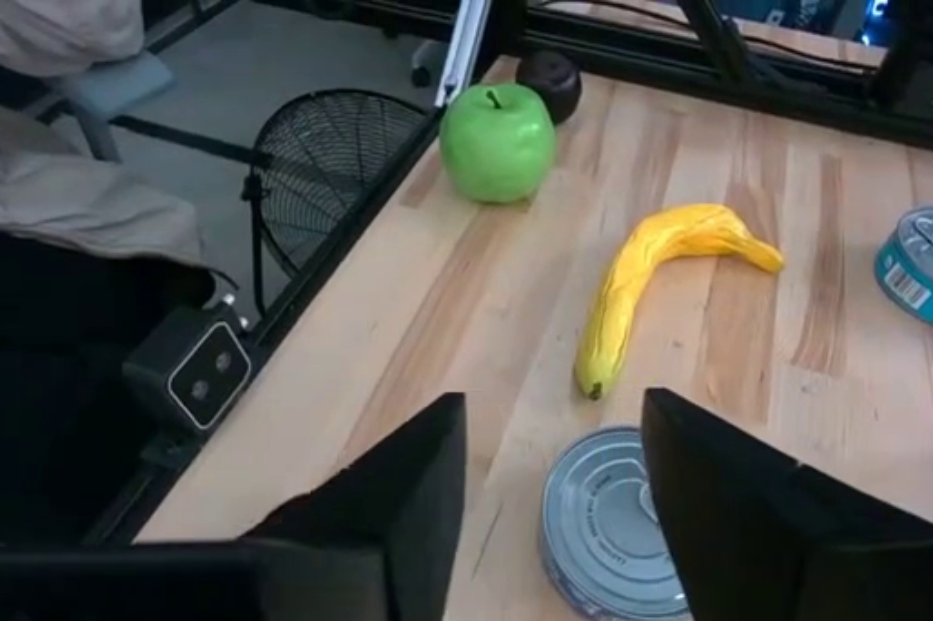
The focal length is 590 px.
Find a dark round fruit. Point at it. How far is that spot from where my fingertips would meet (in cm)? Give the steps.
Where the fingertips would meet: pixel (568, 423), depth ~ 10.9 cm
Dark round fruit: pixel (547, 71), depth ~ 46.1 cm
Ahead = object depth - fingertip depth = 46.1 - 10.9 = 35.2 cm
Right of the fingertips ~ 1.8 cm
Down from the fingertips ~ -21.4 cm
Distance = sqrt(ahead**2 + right**2 + down**2) = sqrt(35.2**2 + 1.8**2 + (-21.4)**2) = 41.2 cm
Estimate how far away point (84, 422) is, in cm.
45.1
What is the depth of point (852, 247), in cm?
41.8
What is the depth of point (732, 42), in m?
0.50
